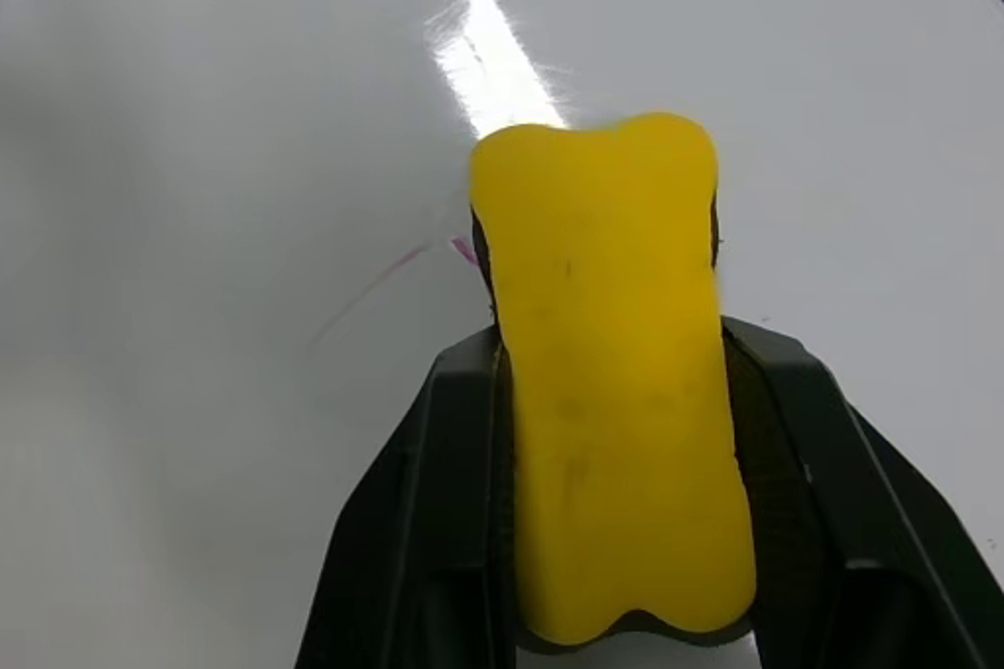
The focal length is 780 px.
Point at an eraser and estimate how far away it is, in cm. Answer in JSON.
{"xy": [609, 382], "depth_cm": 8.4}
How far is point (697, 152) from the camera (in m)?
0.10
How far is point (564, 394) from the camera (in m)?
0.08
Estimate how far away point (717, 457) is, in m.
0.08
